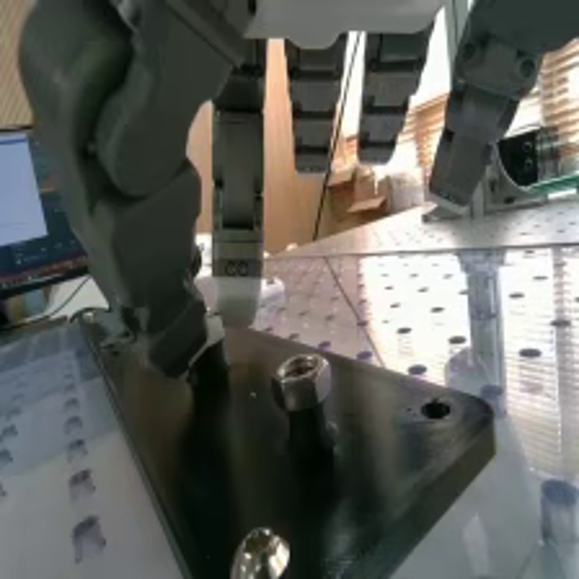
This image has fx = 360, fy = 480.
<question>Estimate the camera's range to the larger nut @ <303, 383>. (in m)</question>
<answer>0.077</answer>
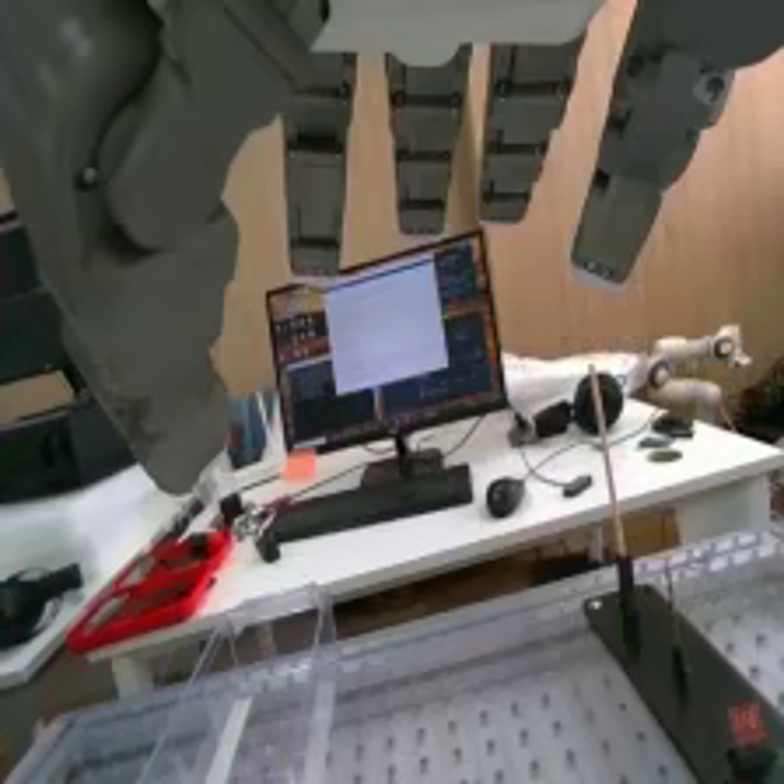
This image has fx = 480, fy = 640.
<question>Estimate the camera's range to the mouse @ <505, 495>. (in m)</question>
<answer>0.834</answer>
